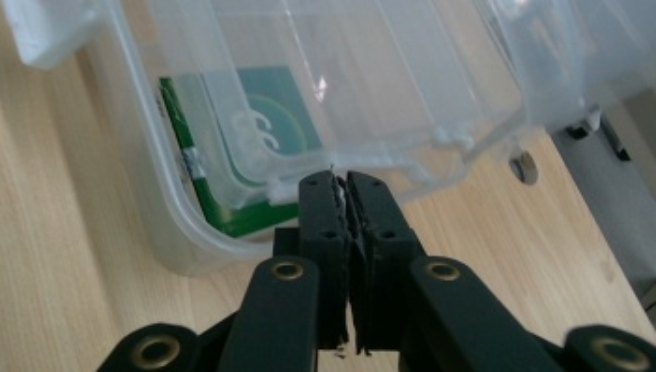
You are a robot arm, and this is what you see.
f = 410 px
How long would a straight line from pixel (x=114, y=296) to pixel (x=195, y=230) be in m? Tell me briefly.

roughly 0.099 m

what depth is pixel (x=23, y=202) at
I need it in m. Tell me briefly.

0.207 m or so.

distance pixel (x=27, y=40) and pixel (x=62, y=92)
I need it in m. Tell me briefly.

Close to 0.056 m.

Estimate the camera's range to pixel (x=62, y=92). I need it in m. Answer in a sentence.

The depth is 0.237 m.

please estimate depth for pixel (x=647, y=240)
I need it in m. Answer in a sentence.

I'd estimate 1.745 m.

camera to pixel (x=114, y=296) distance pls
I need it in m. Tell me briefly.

Maybe 0.215 m.

